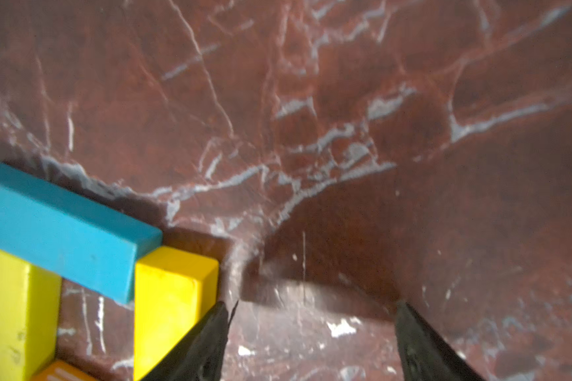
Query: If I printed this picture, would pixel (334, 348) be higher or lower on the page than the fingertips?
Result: lower
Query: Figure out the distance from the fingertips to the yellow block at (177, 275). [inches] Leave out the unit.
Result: 2.2
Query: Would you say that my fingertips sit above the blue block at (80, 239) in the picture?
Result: no
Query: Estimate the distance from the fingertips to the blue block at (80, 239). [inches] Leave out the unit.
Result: 4.0
